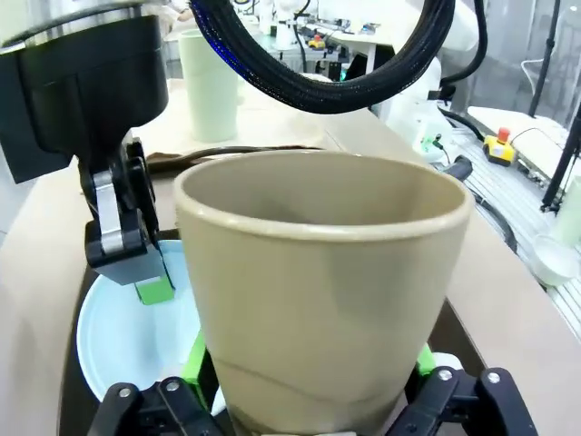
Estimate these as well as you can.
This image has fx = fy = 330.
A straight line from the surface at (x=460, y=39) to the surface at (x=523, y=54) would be 2680 millimetres long.
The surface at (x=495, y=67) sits 2554 millimetres from the camera.
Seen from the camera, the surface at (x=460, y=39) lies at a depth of 574 millimetres.
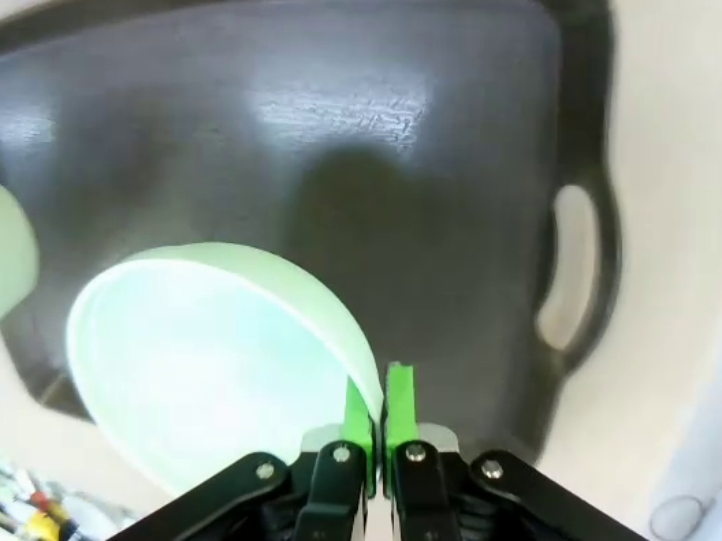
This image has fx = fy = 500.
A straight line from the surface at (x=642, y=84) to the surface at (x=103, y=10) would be 267 millimetres long.
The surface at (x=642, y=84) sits 193 millimetres from the camera.
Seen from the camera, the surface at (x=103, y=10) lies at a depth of 206 millimetres.
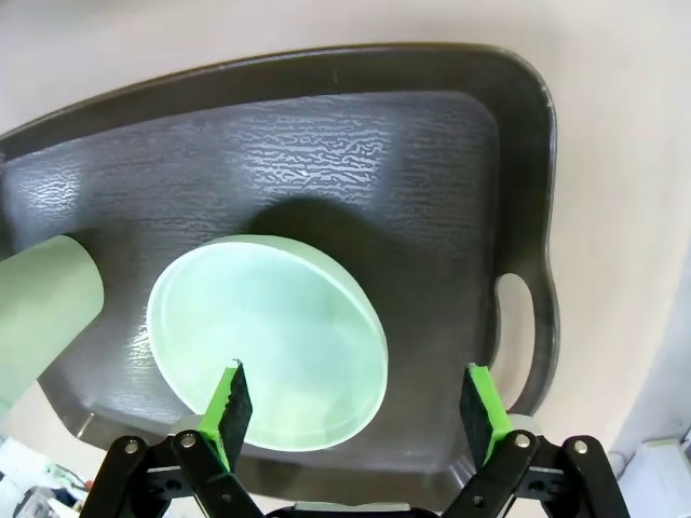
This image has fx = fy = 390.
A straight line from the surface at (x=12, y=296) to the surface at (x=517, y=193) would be 263 millimetres long.
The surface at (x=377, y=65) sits 144 millimetres from the camera.
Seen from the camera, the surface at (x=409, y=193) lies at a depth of 180 millimetres.
